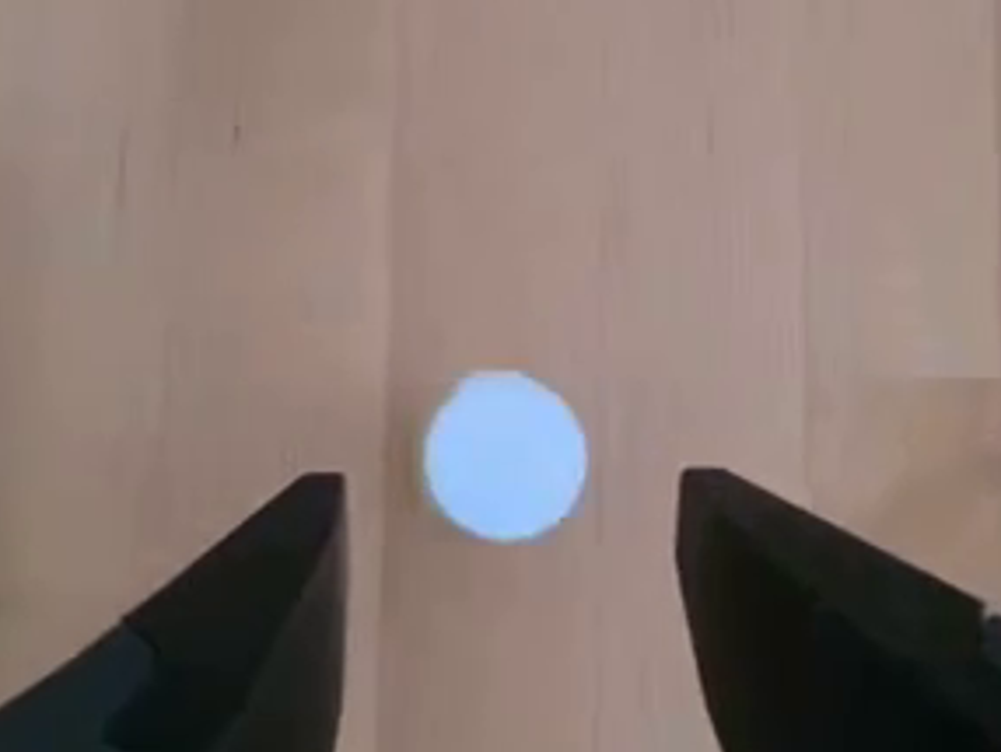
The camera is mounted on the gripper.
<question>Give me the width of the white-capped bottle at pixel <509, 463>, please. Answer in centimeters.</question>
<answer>Measured across, the white-capped bottle at pixel <509, 463> comes to 2.7 cm.</answer>
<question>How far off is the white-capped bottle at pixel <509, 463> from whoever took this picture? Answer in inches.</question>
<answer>The white-capped bottle at pixel <509, 463> appears at a camera distance of 7.2 in.</answer>
